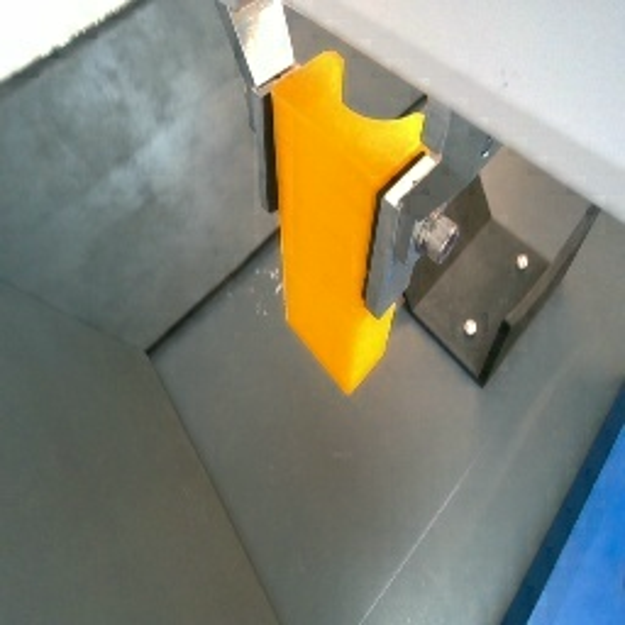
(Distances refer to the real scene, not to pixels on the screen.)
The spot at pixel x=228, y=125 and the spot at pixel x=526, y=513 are 36.2 cm apart.
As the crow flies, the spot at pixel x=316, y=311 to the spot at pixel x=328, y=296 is 1.5 cm.
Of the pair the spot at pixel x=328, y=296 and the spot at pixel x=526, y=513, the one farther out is the spot at pixel x=526, y=513.
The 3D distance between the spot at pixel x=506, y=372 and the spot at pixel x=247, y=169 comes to 28.1 cm.
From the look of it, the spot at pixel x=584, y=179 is 6.3 cm from the camera.
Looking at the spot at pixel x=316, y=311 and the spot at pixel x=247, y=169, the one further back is the spot at pixel x=247, y=169.
